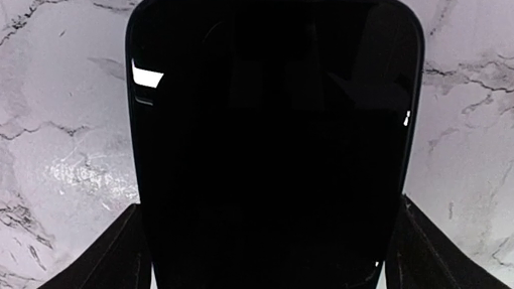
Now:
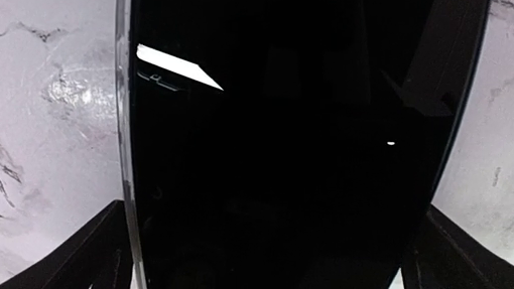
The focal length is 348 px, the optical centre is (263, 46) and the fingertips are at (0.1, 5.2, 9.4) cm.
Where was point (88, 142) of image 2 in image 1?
[110, 212]
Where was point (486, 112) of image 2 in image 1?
[427, 160]
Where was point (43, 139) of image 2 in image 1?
[73, 212]
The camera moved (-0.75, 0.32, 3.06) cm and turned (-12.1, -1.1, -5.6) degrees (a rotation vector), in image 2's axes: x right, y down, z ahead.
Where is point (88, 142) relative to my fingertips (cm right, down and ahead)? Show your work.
Same point in image 1: (110, 212)
Lens distortion: too large to triangulate
Depth by eye ~ 9.0 cm
Right of the camera ~ -5.1 cm
Down from the camera ~ 2.8 cm
Offset = (right, down, depth) - fingertips = (-5.1, 2.8, 9.0) - (0.1, 5.2, 9.4) = (-5.2, -2.4, -0.4) cm
Between the fingers? no
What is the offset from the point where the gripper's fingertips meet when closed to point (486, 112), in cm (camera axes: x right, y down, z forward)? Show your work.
Same point in image 1: (427, 160)
Lens distortion: too large to triangulate
Depth by eye ~ 8.9 cm
Right of the camera ~ 6.7 cm
Down from the camera ~ 2.0 cm
Offset = (right, down, depth) - fingertips = (6.7, 2.0, 8.9) - (0.1, 5.2, 9.4) = (6.6, -3.2, -0.5) cm
Between the fingers? no
